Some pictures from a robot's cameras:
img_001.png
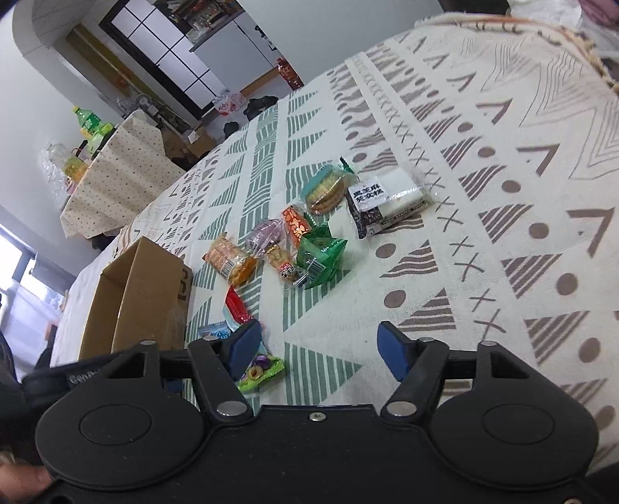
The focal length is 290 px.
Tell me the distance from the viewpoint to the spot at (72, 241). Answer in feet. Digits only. 4.4
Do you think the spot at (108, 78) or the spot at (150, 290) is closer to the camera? spot at (150, 290)
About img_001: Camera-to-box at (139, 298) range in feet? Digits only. 0.9
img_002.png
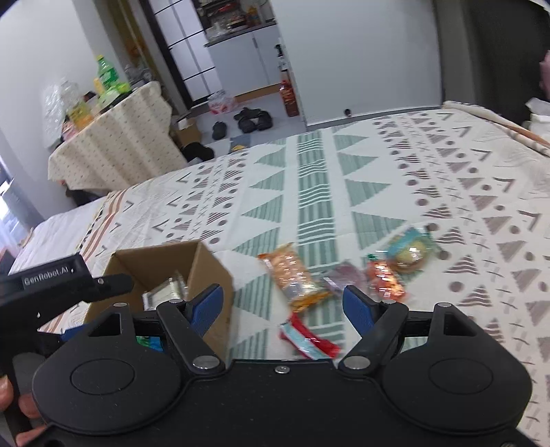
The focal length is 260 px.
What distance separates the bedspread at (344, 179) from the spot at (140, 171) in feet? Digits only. 2.5
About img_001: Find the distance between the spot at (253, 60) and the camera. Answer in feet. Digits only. 7.0
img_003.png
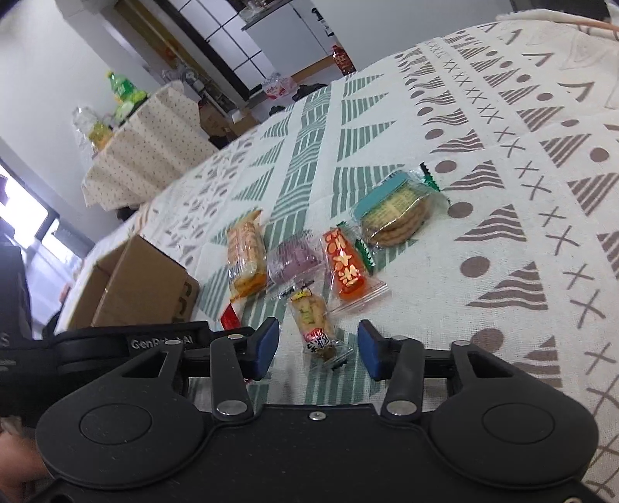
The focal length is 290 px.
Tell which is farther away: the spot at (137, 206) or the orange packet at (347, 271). spot at (137, 206)
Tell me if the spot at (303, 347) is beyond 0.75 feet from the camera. No
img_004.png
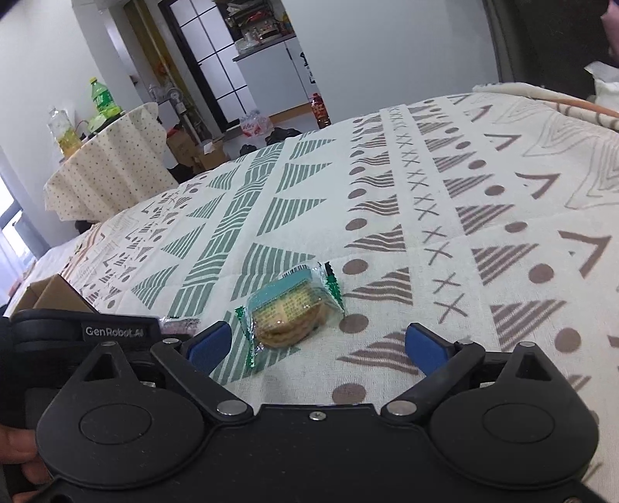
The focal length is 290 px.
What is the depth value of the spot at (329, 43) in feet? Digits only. 3.6
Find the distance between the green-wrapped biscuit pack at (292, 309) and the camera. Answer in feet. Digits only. 0.6
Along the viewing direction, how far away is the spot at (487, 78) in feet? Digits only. 3.3
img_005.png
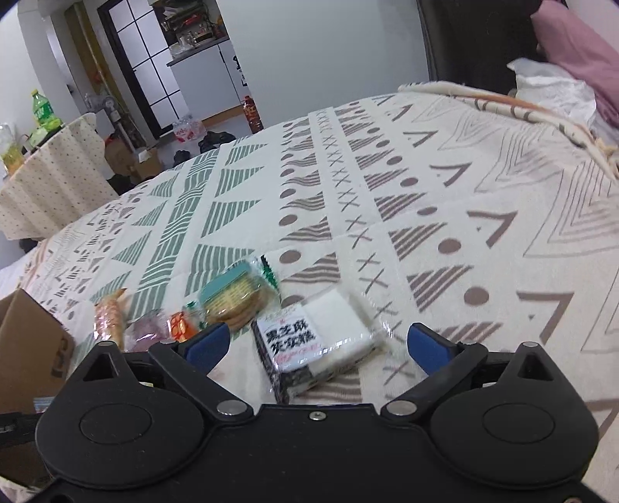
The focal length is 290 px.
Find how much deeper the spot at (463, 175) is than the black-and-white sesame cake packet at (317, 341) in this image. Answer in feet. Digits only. 0.3
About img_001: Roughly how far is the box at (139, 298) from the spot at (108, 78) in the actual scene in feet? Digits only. 11.5
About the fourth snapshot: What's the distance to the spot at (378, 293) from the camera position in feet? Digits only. 0.6
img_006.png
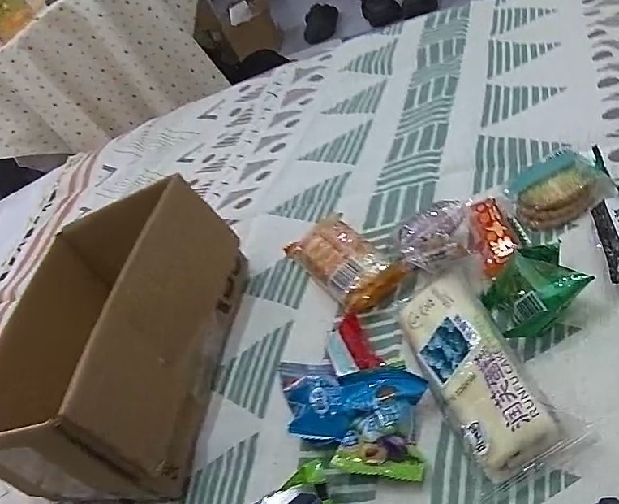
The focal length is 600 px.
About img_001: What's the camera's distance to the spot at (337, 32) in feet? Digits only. 3.8
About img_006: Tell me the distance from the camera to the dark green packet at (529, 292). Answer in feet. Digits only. 0.9
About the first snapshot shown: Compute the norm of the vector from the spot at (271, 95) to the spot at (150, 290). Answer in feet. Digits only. 7.0
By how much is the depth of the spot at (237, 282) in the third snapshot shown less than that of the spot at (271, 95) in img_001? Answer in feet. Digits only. 5.8
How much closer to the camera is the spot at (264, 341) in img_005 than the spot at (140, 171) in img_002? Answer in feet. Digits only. 2.2
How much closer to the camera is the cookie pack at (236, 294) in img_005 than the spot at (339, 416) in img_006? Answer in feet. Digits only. 0.3
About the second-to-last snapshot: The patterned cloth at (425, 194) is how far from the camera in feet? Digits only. 0.8
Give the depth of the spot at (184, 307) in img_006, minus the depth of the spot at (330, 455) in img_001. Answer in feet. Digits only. 1.1
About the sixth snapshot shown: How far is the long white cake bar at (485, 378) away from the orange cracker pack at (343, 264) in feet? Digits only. 0.5
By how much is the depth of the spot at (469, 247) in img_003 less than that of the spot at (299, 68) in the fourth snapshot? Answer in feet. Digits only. 6.4
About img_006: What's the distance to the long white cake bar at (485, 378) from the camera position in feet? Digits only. 0.8
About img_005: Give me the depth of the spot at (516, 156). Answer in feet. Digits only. 0.7
